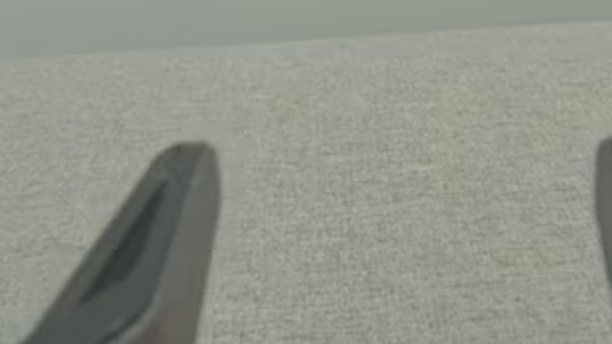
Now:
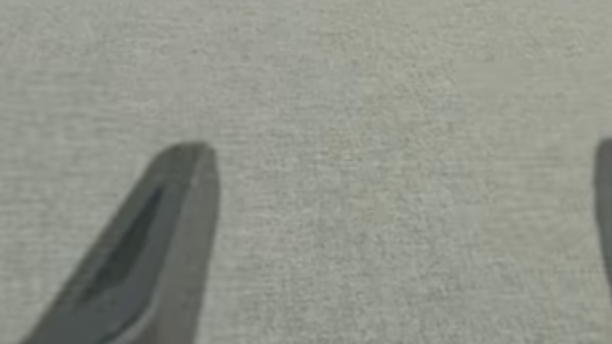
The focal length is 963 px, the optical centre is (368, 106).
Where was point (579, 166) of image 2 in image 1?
out of view
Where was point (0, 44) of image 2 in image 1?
[285, 119]
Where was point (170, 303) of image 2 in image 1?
on the gripper
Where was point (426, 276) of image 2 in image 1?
out of view
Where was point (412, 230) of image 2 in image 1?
out of view
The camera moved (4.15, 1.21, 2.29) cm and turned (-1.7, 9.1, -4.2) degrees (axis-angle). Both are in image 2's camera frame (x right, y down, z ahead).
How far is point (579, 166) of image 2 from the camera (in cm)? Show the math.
Same point in image 1: out of view, so can't triangulate
Depth by eye ≈ 32.2 cm
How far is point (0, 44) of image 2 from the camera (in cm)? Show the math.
Same point in image 1: (285, 119)
Lens distortion: small
With the camera's turn undone = (285, 119) rotated by (1.7, -9.1, 4.2) degrees = (128, 78)
Disparity in x = 128 − 0 = 128 px
Pixels from centre = 128 − 368 = -240 px
Depth = (focal length × move right − pixels from centre × move ahead) / disparity = (963 × 4.15 − (-240) × 2.29) / 128 = (3996.45 − (-549.6)) / 128 = 4546.05 / 128 = 35.5 cm
